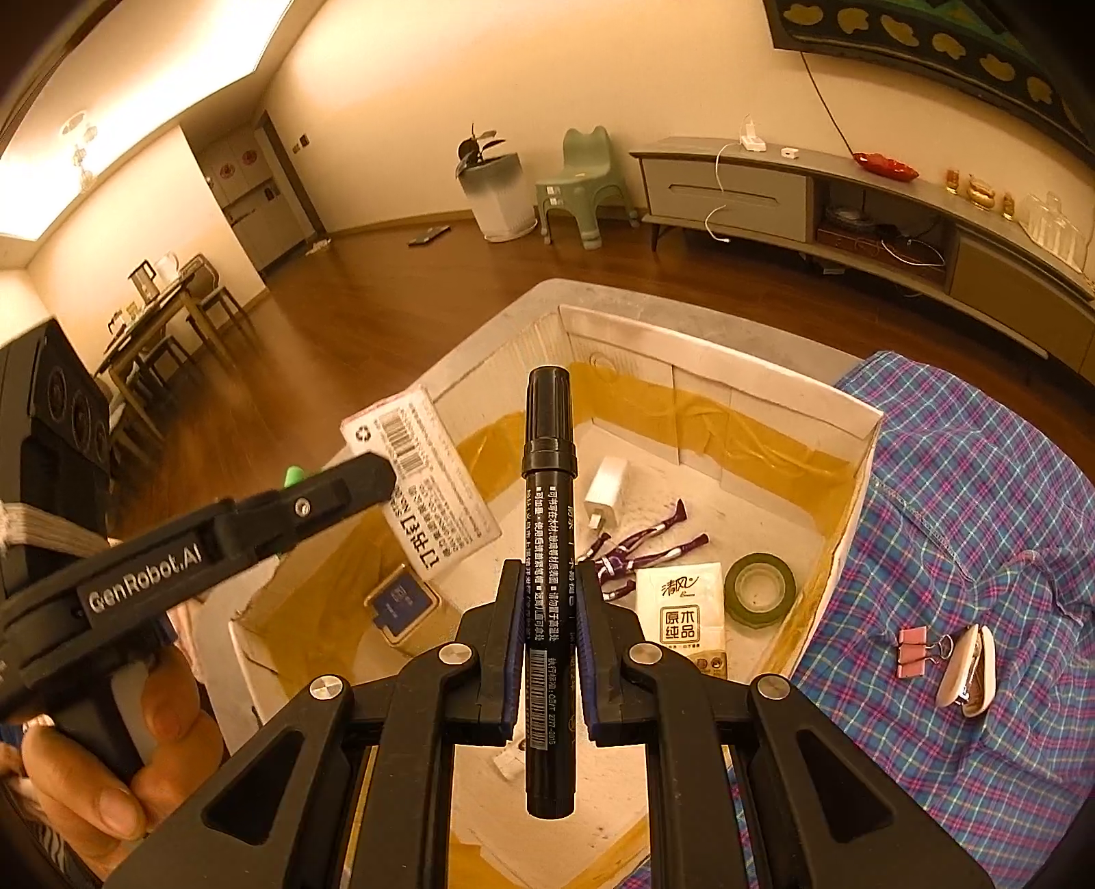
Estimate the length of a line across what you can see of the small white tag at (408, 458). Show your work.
Physical size ~ 6.8 cm
Edges: (378, 403), (462, 559)
Size in the image = sqrt((462 - 378)**2 + (559 - 403)**2) = 177 px
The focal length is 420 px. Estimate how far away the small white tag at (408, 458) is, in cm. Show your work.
Distance from the camera = focal length * physical size / size in the image = 420 * 6.8 / 177 = 16.1 cm
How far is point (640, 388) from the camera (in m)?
0.28
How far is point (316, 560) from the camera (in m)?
0.22
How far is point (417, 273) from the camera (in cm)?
208.5
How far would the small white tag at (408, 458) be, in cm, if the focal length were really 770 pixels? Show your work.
Distance from the camera = focal length * physical size / size in the image = 770 * 6.8 / 177 = 29.6 cm
